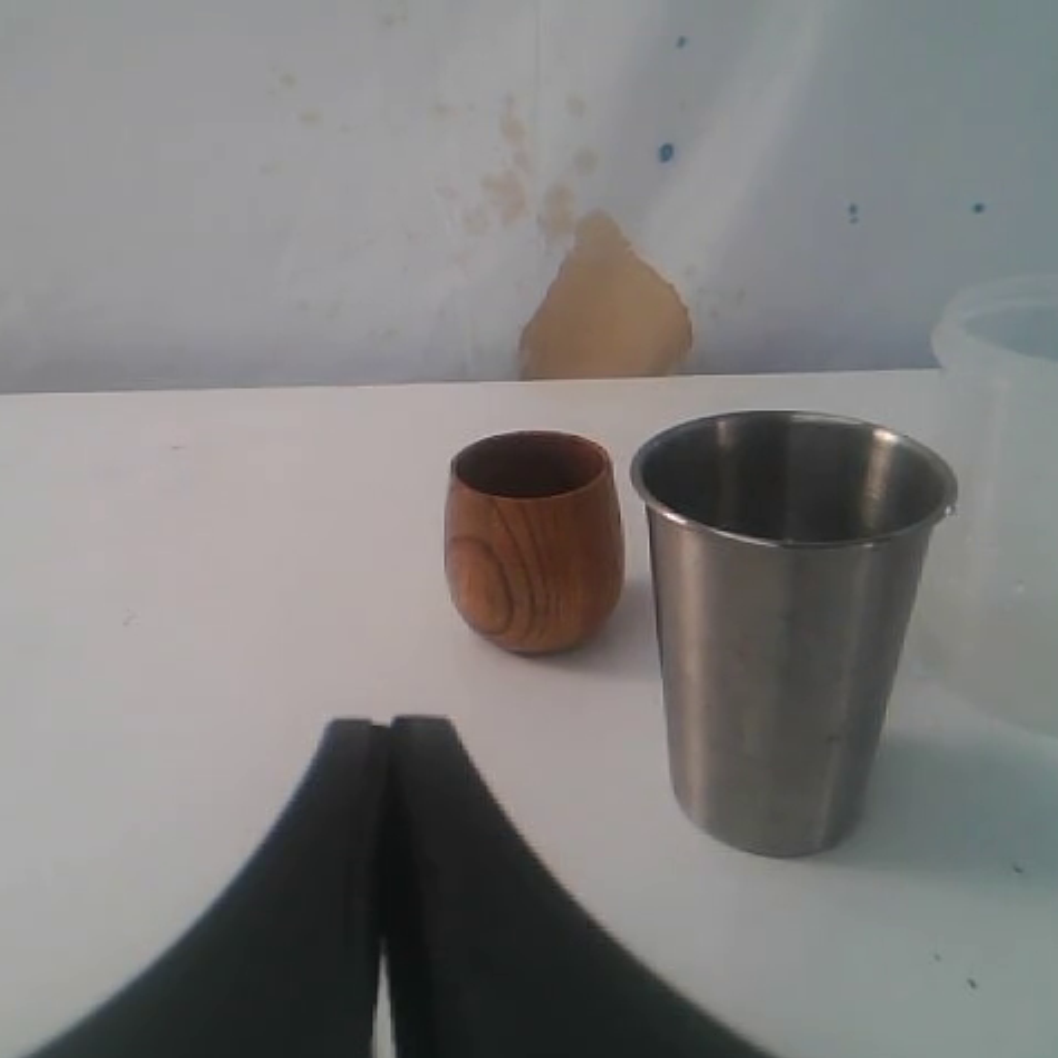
one word, left or right: which side of the small cup located at [534, 547] is the frosted plastic cup located at [1005, 581] on in the picture? Right.
Would a 0.1 m gap between the fingers be too small for the small cup located at [534, 547]? Answer yes or no. No.
